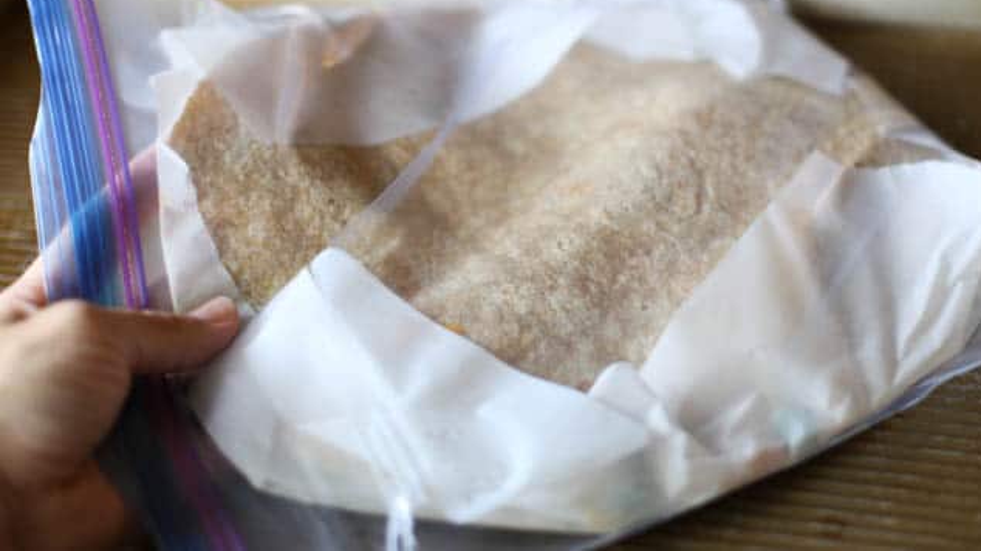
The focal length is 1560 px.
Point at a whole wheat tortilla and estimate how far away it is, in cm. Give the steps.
Location: (536, 200)
Endpoints: (214, 231), (876, 150)
Span in pixels = sqrt((876 - 214)**2 + (231 - 150)**2) = 667 px
True span ~ 19.4 cm
Distance = focal length * true span / span in pixels = 1560 * 19.4 / 667 = 45.4 cm
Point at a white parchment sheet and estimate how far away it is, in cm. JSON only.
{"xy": [506, 424], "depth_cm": 40.8}
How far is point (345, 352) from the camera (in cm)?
41.3
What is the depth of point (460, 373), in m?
0.414
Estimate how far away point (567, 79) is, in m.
0.509
